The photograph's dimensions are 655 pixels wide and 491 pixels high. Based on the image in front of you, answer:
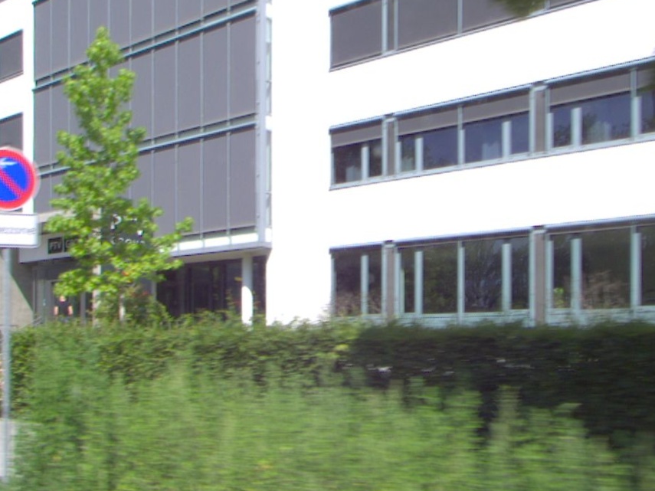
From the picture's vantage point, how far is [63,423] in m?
6.67

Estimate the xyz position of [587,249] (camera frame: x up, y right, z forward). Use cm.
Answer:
(-12, 673, 1978)

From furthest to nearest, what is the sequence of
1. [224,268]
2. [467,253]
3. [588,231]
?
[224,268] > [467,253] > [588,231]

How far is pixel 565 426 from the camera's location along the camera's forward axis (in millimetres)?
8302

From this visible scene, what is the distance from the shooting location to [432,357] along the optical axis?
370 inches

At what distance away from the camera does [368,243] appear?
19.7m

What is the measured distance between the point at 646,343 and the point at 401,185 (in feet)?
38.2

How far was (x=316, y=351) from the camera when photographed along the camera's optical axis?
10462 mm

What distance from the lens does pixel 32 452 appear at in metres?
6.39

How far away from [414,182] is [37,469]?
1408cm

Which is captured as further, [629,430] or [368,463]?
[629,430]

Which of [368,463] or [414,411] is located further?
[414,411]

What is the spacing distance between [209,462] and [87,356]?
856 centimetres

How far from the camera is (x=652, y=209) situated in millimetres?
15721

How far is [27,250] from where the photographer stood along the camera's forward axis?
26184 mm

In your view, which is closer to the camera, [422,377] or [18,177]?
[422,377]

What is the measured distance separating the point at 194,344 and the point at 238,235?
10156 mm

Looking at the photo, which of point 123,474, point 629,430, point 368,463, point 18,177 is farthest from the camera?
point 18,177

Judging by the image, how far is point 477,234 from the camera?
17.9 m

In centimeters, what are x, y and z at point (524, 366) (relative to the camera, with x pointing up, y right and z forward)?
(-135, 227, 865)

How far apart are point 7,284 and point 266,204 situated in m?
11.0

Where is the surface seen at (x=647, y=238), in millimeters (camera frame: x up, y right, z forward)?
(131, 7869, 18886)

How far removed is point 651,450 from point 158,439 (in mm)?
5091
